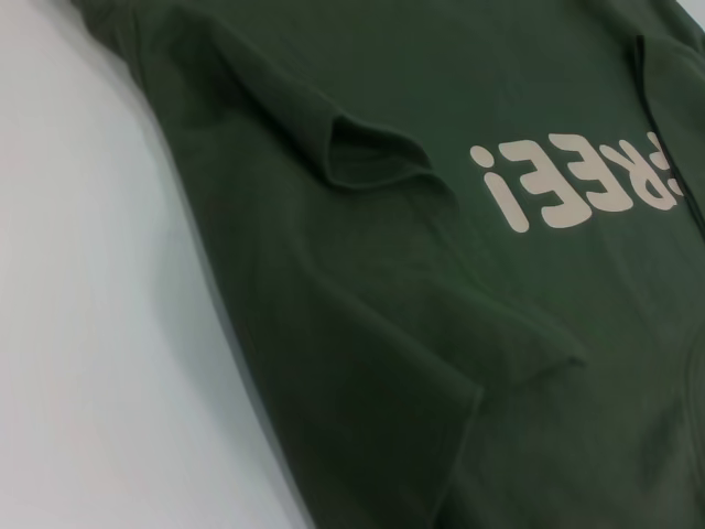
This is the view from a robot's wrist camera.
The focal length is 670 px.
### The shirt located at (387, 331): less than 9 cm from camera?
No.

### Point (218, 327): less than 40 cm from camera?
Yes.

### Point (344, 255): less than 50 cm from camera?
Yes.

